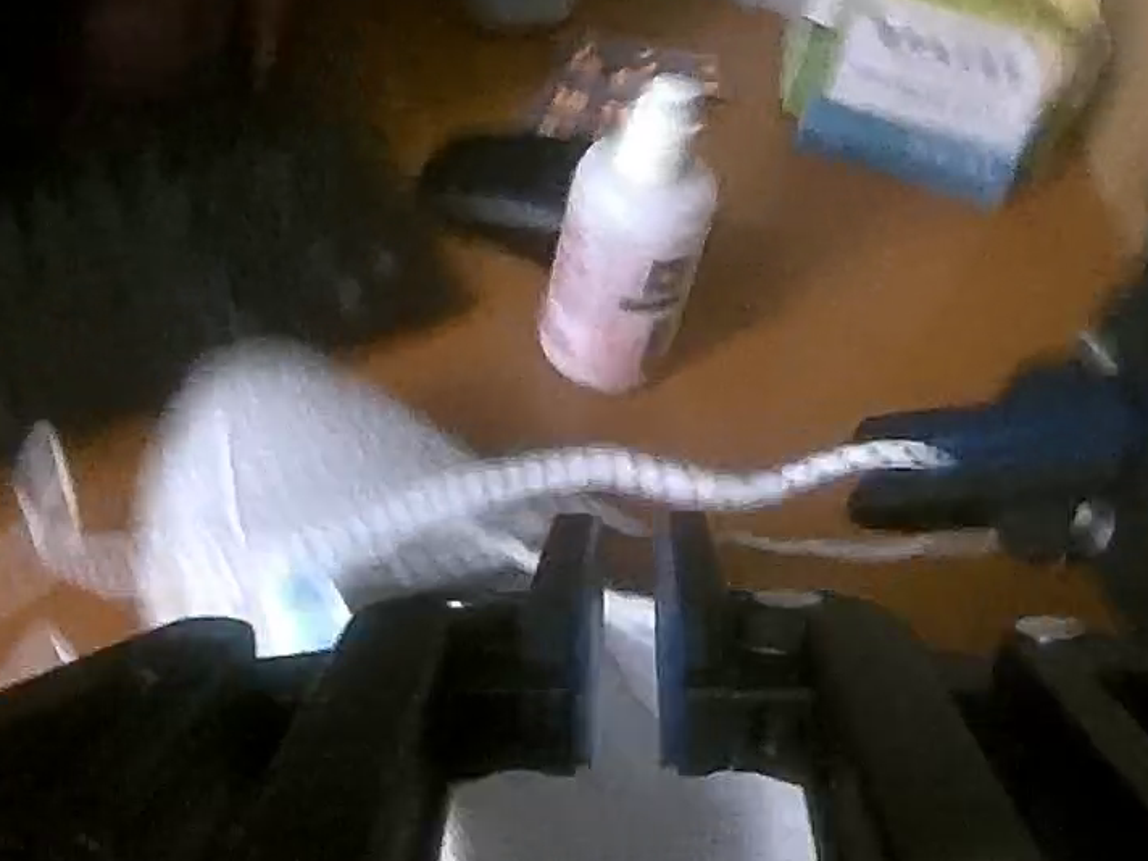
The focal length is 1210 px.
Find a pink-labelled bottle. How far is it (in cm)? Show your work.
Location: (640, 207)
Opposite edges: (566, 210), (699, 252)
Apparent size = √((699 - 566)² + (252 - 210)²) = 139 px
Real size ≈ 4.2 cm
Distance from the camera = focal length × real size / apparent size = 1210 × 4.2 / 139 = 36.6 cm
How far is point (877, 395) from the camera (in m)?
0.424
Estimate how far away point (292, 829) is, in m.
0.066
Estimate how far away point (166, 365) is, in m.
0.347
